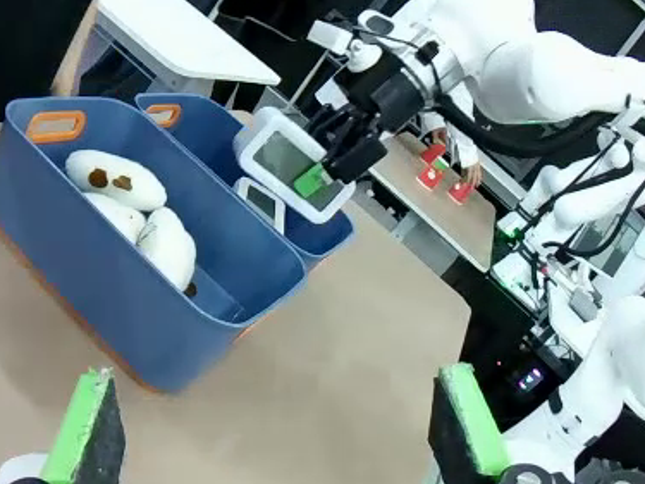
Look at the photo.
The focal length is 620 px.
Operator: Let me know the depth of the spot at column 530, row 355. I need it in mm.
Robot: ~2209 millimetres
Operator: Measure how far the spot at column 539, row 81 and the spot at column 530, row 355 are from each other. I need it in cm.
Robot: ~183 centimetres
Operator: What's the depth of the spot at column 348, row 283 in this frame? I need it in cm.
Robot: ~89 centimetres
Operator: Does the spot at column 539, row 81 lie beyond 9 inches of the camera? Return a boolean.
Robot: True
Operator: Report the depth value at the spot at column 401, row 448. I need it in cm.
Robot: ~65 centimetres
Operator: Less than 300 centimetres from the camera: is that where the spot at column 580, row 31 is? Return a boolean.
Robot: False
